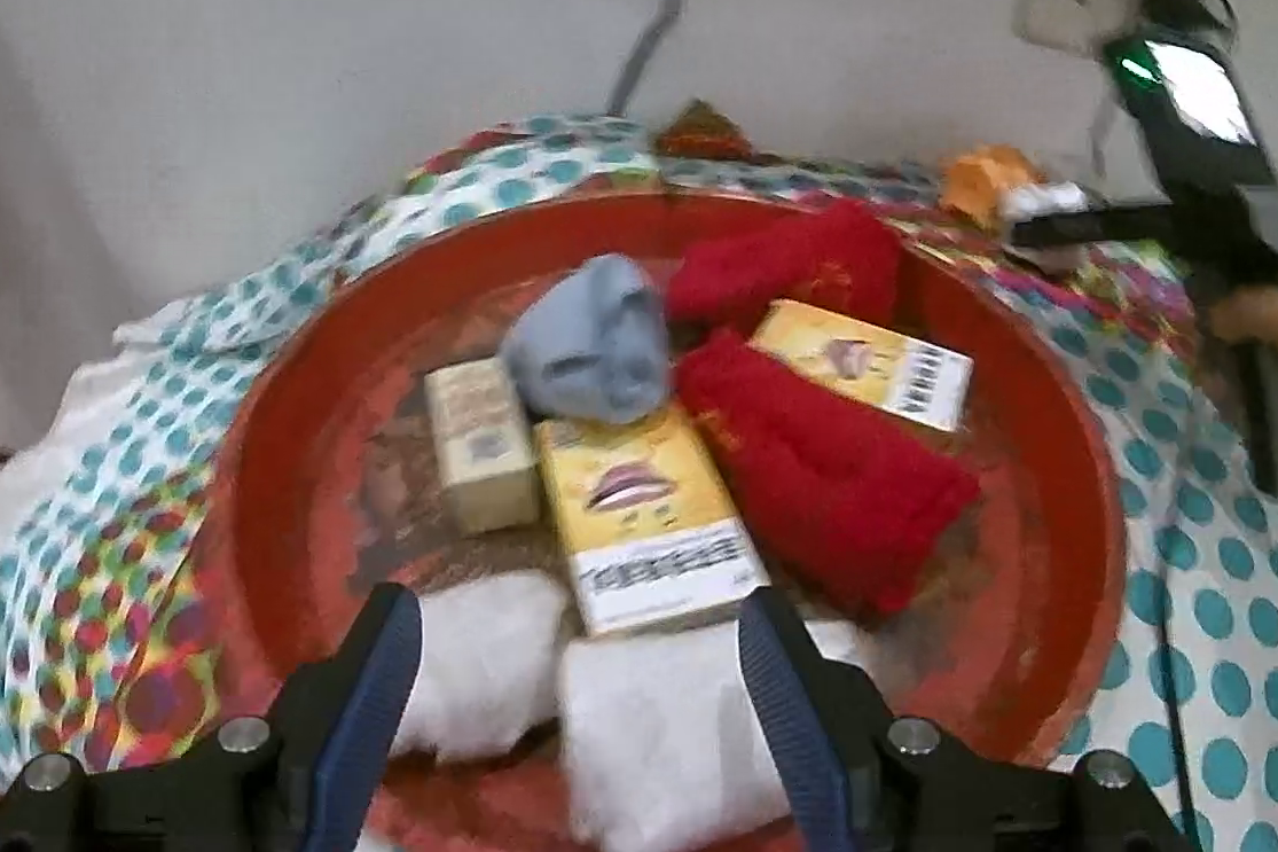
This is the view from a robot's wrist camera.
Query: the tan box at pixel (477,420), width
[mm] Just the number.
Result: 32
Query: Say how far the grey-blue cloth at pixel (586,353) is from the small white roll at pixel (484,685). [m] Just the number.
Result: 0.101
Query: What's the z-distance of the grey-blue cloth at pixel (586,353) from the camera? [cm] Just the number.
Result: 21.4
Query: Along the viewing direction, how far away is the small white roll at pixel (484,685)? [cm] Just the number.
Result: 16.8
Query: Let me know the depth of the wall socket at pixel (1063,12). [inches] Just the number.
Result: 13.6
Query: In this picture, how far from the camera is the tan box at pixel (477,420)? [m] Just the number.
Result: 0.246
